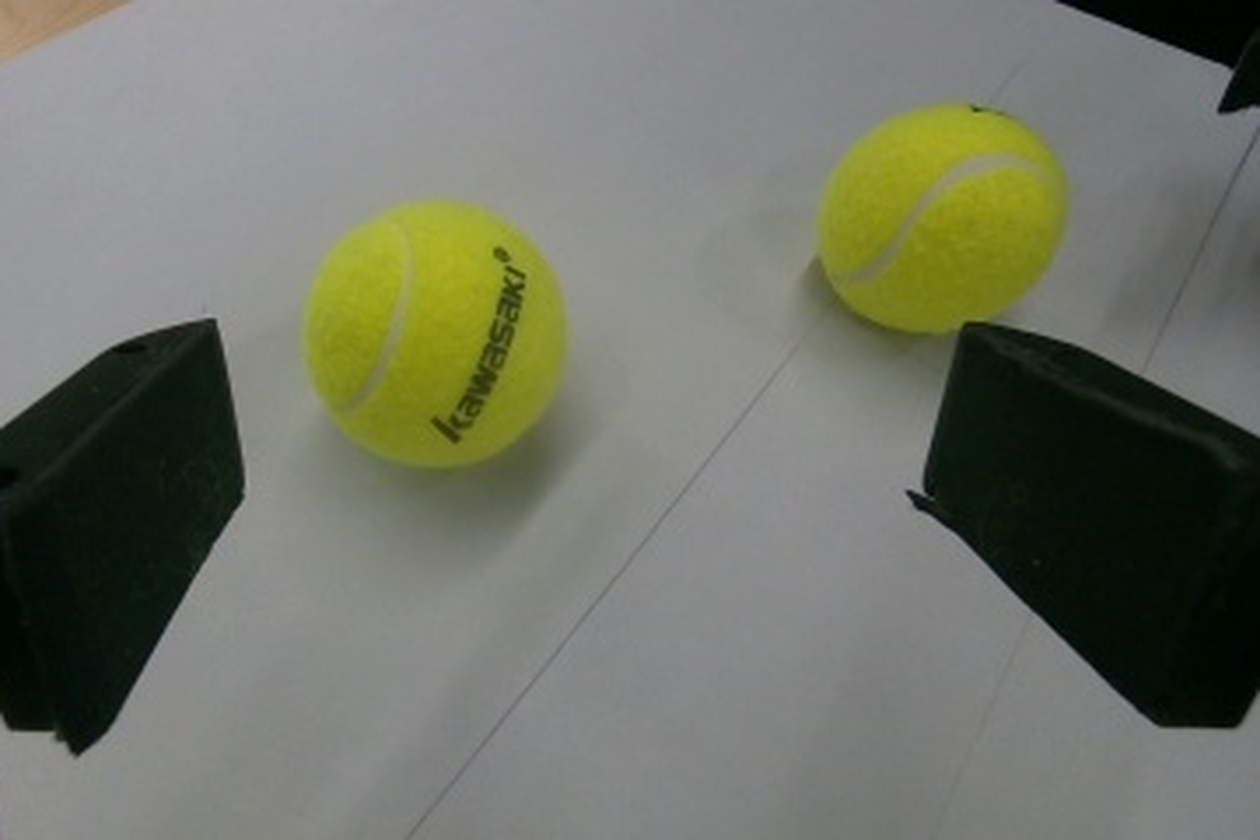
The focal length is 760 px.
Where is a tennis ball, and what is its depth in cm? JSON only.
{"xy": [946, 190], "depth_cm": 20.0}
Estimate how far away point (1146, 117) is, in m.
0.320
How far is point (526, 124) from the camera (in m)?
0.289
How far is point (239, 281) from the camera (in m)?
0.240
